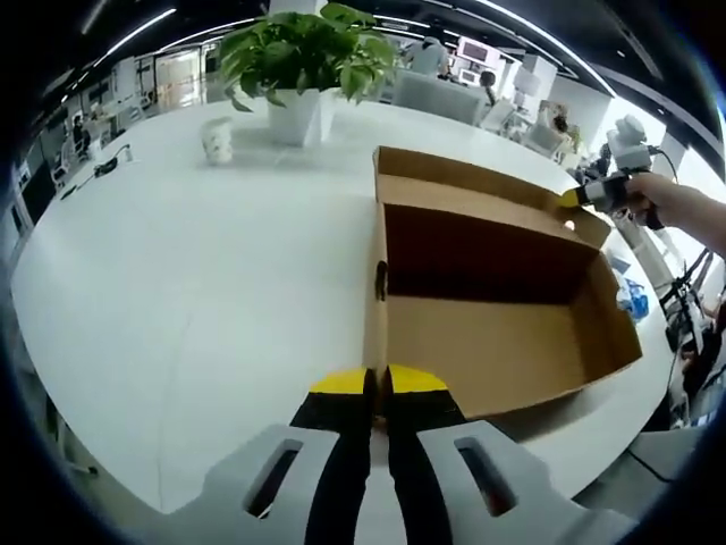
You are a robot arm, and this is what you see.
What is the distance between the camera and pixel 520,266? 23 cm
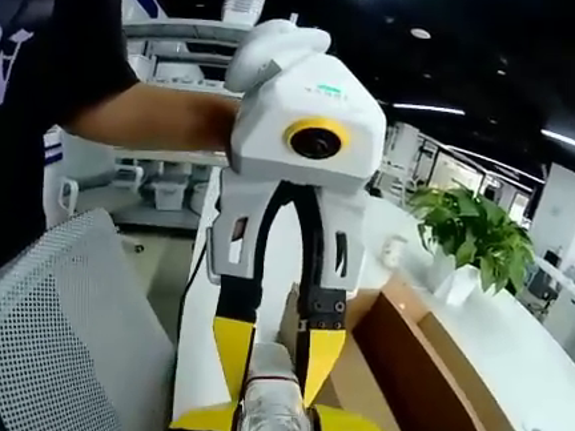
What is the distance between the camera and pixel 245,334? 13 cm
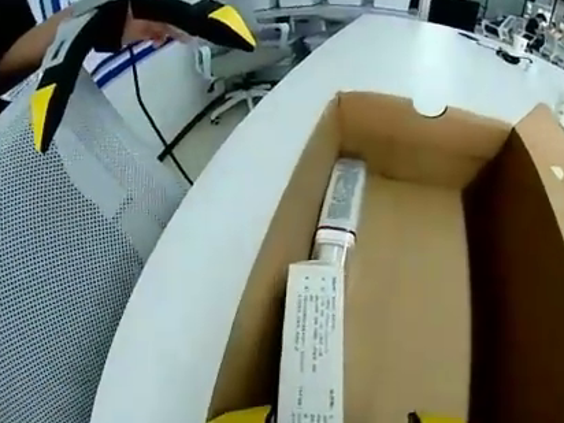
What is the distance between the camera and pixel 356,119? 23 cm
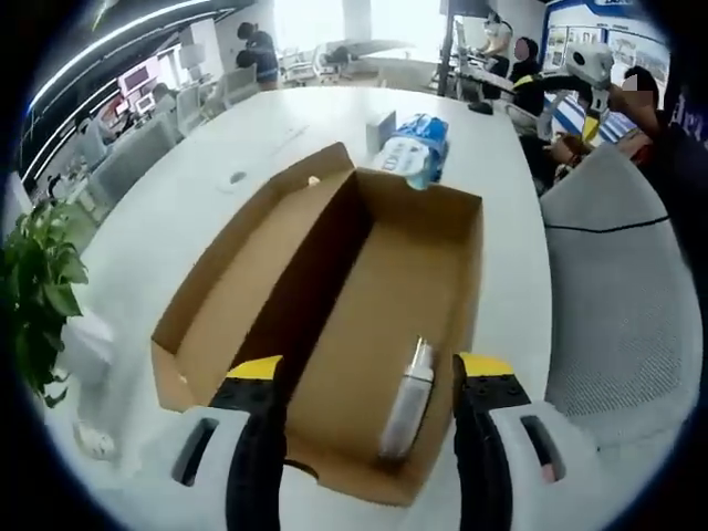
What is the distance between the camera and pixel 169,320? 20 cm
